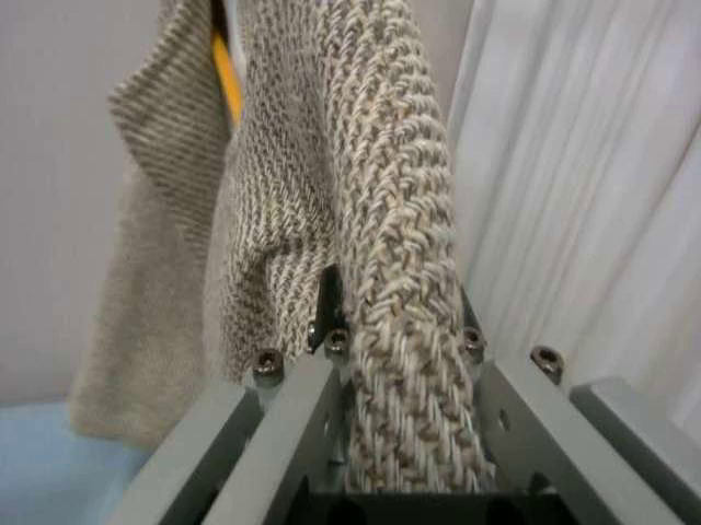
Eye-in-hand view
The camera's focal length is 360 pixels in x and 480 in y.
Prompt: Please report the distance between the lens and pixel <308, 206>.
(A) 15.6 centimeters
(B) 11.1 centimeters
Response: A

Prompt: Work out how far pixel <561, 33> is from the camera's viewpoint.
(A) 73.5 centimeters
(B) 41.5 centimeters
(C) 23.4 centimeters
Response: B

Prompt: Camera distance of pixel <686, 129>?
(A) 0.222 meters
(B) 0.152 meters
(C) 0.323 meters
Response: C

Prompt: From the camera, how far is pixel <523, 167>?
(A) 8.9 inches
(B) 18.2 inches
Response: B

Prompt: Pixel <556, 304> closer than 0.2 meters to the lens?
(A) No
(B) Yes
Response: A

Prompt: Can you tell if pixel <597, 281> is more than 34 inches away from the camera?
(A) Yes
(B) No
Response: B

